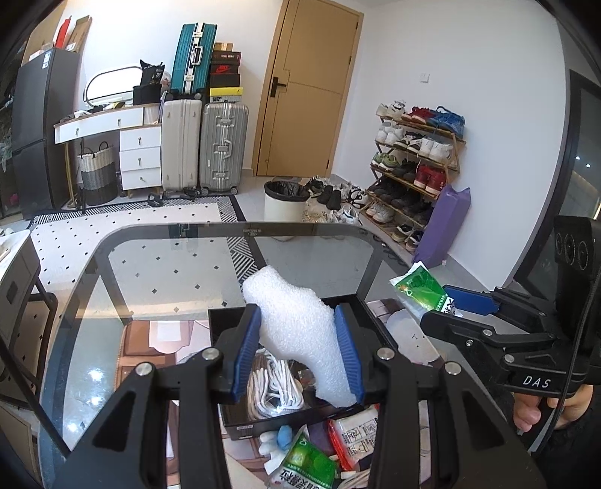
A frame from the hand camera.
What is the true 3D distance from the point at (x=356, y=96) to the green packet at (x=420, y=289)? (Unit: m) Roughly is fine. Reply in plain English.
2.5 m
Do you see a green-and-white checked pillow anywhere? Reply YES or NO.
NO
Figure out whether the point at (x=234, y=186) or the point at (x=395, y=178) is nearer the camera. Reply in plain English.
The point at (x=395, y=178).
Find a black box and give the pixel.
(x=271, y=422)
